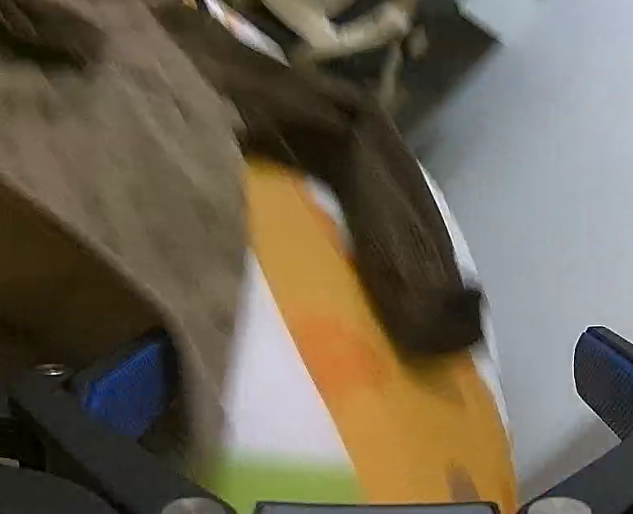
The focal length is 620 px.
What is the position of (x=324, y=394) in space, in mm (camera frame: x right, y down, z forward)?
(3, 57, 250)

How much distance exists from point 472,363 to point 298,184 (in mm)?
157

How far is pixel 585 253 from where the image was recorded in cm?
82.6

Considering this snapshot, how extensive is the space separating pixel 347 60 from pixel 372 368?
3.611 ft

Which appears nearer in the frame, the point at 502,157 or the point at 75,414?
the point at 75,414

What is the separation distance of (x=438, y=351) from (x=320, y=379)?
0.09 metres

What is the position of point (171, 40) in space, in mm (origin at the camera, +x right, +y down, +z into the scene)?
(-100, -143, 392)

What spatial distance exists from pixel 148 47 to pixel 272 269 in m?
0.15

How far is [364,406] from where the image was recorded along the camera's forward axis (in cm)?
25.6

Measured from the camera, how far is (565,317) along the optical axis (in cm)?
80.0

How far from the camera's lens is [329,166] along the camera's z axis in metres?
0.39

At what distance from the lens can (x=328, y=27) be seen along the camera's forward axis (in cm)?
124.0

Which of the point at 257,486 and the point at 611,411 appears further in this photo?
the point at 257,486

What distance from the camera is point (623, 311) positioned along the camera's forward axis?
2.276ft

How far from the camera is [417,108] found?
5.879ft

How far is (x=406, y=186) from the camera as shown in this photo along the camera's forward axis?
0.36 m

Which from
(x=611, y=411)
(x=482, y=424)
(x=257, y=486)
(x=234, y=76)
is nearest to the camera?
(x=611, y=411)

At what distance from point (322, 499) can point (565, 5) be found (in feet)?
4.59

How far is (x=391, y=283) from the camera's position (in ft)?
1.05

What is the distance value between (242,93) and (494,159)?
99.1cm

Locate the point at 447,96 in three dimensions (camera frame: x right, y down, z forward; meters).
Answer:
(0.376, -0.461, 1.721)

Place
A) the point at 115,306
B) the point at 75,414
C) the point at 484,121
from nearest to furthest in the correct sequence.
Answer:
the point at 75,414 → the point at 115,306 → the point at 484,121

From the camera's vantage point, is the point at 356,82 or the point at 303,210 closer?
the point at 303,210
